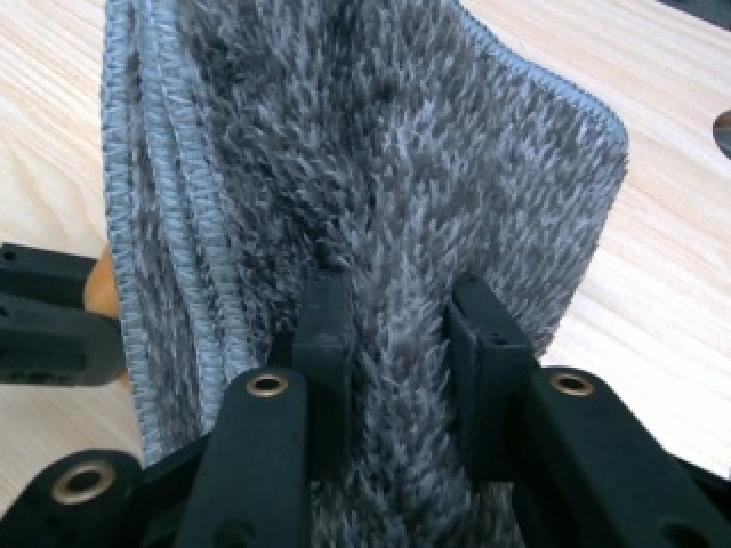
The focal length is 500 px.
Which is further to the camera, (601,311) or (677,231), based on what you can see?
(677,231)

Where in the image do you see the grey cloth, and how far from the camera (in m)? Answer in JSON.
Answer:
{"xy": [368, 147], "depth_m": 0.091}

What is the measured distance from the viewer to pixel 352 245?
0.092 meters

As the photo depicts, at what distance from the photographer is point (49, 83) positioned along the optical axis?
28.0 cm

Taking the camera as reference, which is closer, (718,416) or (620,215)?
(718,416)

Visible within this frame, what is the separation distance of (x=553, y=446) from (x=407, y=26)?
73mm

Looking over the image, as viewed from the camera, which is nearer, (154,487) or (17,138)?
(154,487)

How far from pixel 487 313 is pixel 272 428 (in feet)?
0.132

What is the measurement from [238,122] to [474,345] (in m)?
0.057

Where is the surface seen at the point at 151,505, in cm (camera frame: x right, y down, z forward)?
(-2.7, 2.9, 6.1)

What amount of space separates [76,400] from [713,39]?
41.7 centimetres

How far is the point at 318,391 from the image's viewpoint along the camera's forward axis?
7.4 centimetres

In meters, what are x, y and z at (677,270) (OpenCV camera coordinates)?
(0.153, -0.002, 0.248)

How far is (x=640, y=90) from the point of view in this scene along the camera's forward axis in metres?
0.301

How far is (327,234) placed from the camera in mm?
94

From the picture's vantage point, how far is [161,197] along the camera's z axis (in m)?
0.091

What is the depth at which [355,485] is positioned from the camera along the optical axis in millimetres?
82

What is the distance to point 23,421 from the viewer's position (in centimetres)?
19.8
